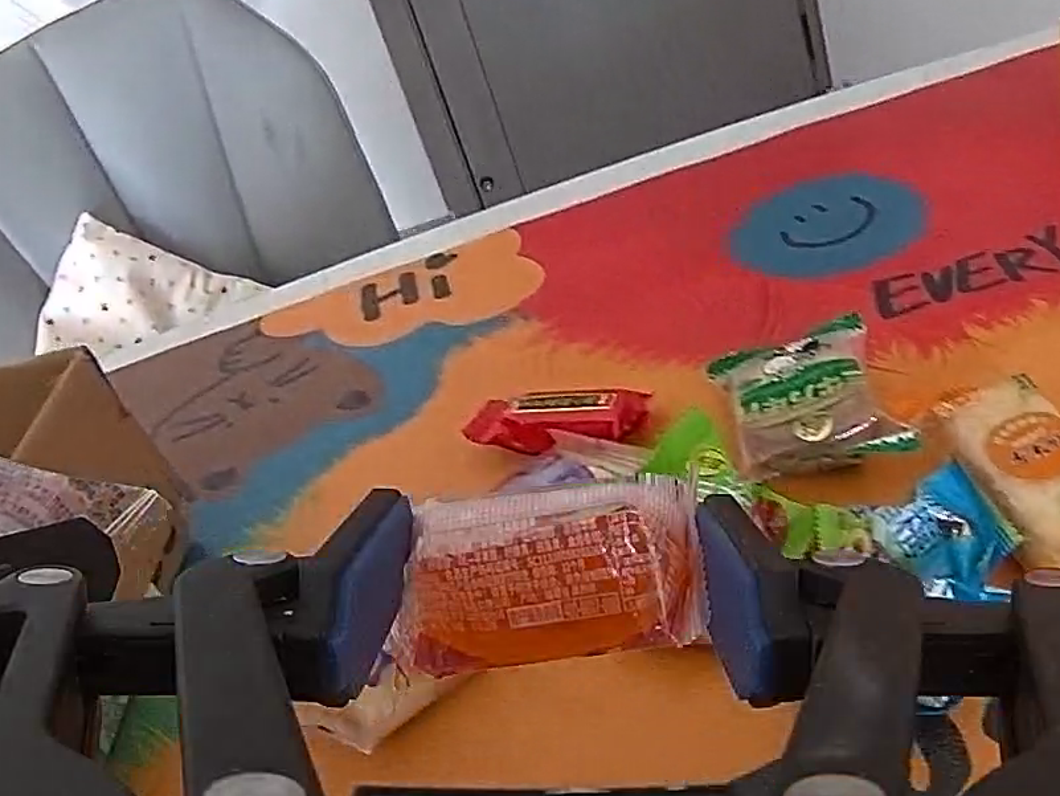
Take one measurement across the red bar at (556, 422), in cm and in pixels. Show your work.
Actual size ≈ 7.0 cm
Edges: (463, 431), (650, 414)
Size in the image = √((650 − 463)² + (431 − 414)²) = 188 px
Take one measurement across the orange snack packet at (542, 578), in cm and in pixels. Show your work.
Actual size ≈ 2.4 cm
Edges: (532, 491), (553, 662)
Size in the image = √((553 − 532)² + (662 − 491)²) = 172 px
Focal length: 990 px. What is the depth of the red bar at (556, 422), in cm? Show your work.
Distance = focal length × actual size / size in the image = 990 × 7.0 / 188 = 36.9 cm
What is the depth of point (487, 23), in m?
1.853
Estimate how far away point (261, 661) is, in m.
0.075
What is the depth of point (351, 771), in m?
0.262
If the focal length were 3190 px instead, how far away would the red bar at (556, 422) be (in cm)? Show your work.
Distance = focal length × actual size / size in the image = 3190 × 7.0 / 188 = 118.8 cm
